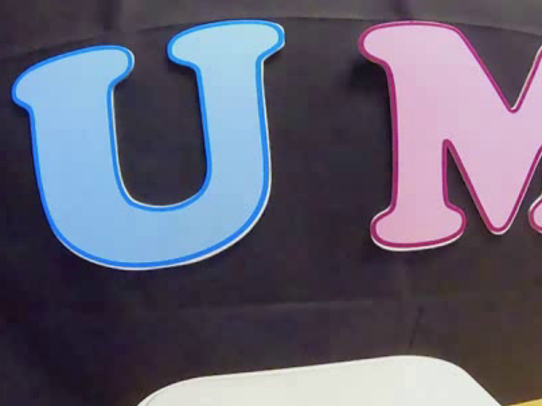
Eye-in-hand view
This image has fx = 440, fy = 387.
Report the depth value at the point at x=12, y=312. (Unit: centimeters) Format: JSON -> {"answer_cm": 53.4}
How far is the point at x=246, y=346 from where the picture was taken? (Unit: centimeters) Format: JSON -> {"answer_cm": 53.1}
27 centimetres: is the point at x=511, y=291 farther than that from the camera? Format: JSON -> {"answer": true}
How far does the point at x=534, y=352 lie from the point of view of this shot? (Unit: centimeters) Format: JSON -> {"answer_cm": 51.1}
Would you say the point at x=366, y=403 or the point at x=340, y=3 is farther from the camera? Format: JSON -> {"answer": "point at x=340, y=3"}
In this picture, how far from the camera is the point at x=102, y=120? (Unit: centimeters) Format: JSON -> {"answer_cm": 48.2}
